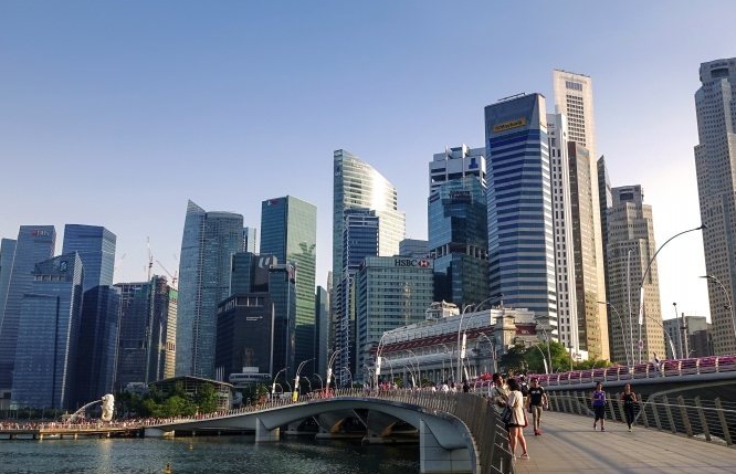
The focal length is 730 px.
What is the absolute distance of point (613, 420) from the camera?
3702 centimetres

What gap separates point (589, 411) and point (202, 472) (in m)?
31.7

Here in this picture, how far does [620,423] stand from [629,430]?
5.91 meters

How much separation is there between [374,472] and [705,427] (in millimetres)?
36157

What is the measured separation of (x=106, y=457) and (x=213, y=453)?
1105 cm

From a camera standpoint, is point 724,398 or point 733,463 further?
point 724,398

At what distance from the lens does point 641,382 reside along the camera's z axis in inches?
1941

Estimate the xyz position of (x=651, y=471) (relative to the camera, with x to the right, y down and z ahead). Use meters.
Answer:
(6.60, 5.46, 16.58)

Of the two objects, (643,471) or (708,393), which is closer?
(643,471)

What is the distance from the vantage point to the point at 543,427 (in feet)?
108

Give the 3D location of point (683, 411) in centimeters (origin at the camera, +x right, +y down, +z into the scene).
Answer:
(1142, 632, 2573)

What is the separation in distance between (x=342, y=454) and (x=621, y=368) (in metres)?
32.2

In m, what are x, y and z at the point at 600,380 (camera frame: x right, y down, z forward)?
(18.05, 11.16, 55.52)

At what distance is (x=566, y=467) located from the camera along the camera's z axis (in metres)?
17.6

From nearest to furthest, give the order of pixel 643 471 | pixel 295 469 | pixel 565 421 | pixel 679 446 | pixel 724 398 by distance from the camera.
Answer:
pixel 643 471 → pixel 679 446 → pixel 565 421 → pixel 724 398 → pixel 295 469

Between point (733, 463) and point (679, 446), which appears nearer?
point (733, 463)

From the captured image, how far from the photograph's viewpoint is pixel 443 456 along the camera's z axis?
1975 inches

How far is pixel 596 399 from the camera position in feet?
94.9

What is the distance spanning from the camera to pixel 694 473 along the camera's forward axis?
16.2 meters

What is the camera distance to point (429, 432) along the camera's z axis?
5069cm

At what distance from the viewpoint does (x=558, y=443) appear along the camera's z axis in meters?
24.1

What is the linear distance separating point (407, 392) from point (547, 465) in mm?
46215

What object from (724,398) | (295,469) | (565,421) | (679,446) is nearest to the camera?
(679,446)
